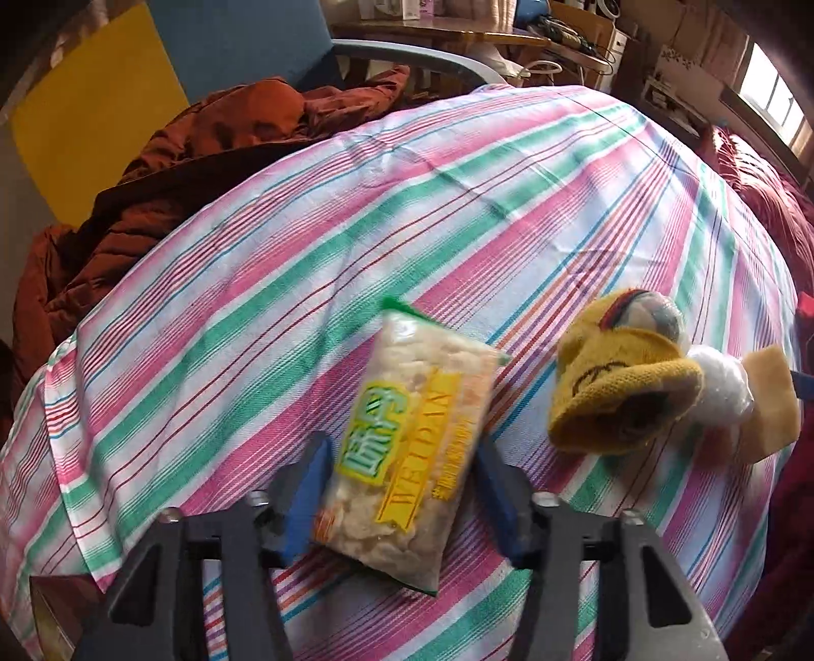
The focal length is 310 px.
- required jaw opening for the snack packet: 4 cm
